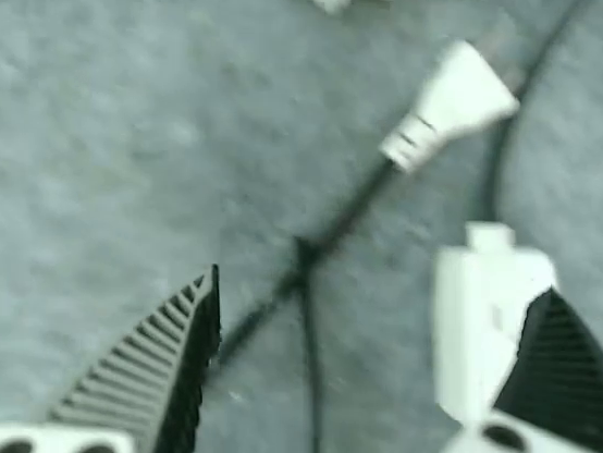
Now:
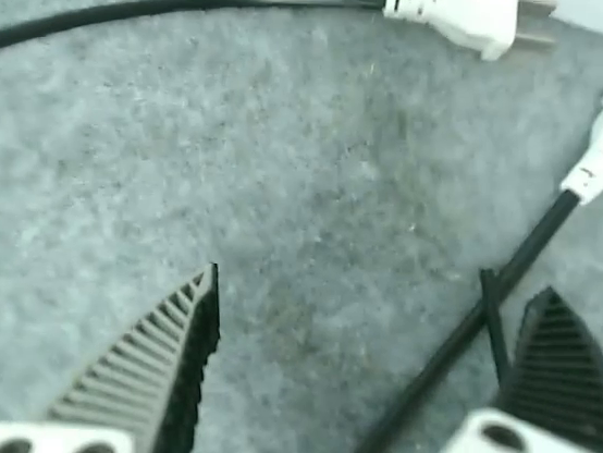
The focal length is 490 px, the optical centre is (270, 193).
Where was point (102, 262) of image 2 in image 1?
out of view
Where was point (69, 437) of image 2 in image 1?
on the gripper
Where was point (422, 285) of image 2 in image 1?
[244, 249]
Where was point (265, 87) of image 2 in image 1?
[82, 36]
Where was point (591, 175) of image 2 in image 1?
[409, 143]
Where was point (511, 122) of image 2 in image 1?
[344, 83]
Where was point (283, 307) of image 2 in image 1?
[103, 273]
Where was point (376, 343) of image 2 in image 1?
hidden
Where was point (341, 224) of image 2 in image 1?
[164, 189]
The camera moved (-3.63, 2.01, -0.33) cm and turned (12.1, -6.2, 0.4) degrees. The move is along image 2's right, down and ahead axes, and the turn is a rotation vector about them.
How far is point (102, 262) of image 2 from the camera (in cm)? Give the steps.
Same point in image 1: out of view, so can't triangulate
Estimated depth: about 14.3 cm
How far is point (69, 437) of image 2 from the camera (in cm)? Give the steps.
Same point in image 1: it moves with the camera, so can't triangulate
Estimated depth: about 7.1 cm
